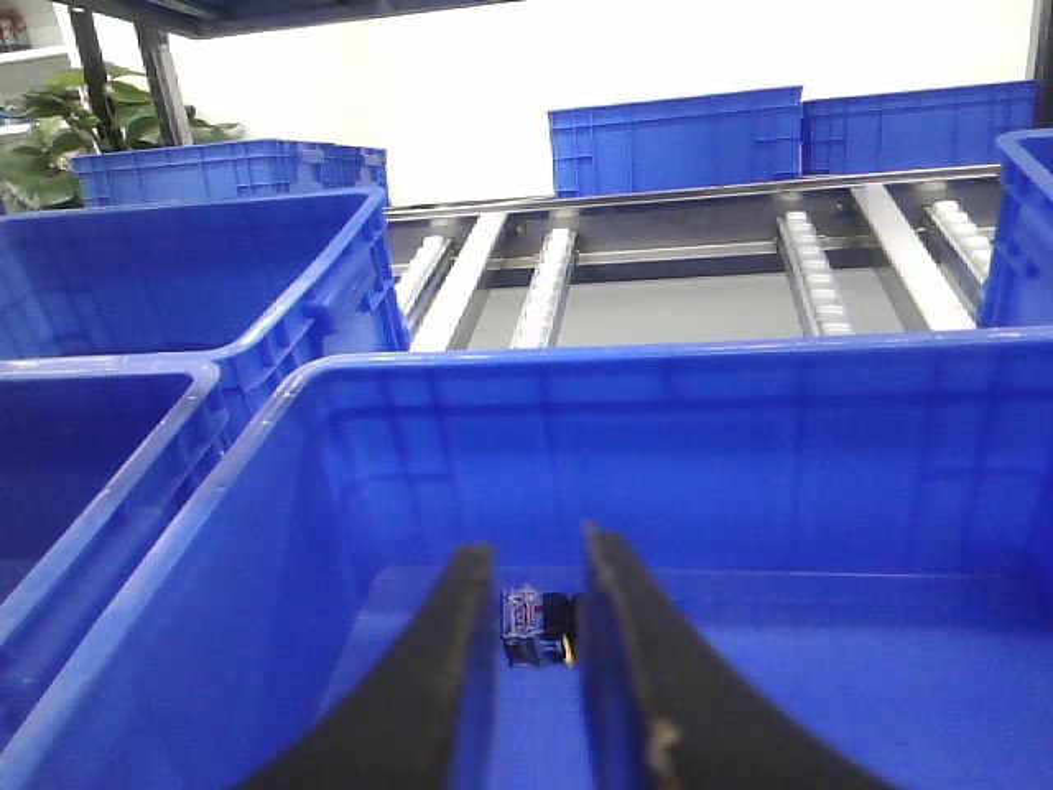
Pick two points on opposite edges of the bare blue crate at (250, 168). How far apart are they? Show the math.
Actual span: about 75.9 cm
Edge pixels: (81, 181), (386, 159)
Apparent span = sqrt((386 - 81)^2 + (181 - 159)^2) = 306 px
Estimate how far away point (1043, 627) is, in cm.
44.5
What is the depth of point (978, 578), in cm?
47.9
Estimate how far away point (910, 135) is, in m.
1.690
